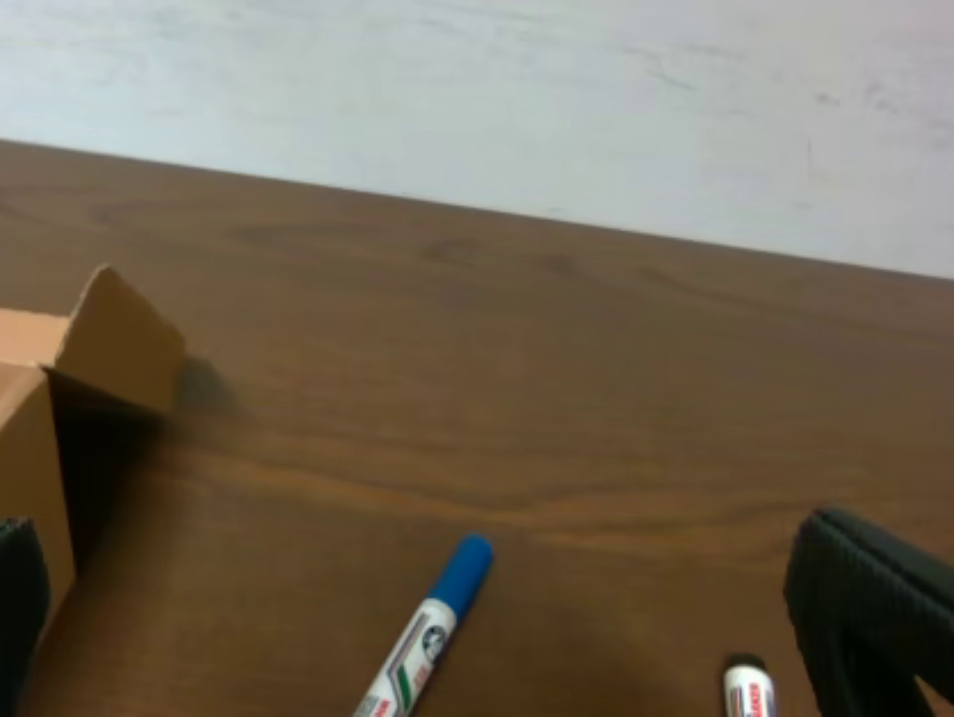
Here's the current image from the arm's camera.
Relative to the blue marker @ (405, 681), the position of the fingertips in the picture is higher.
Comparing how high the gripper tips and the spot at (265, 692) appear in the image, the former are higher.
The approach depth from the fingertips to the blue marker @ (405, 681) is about 3.9 inches.
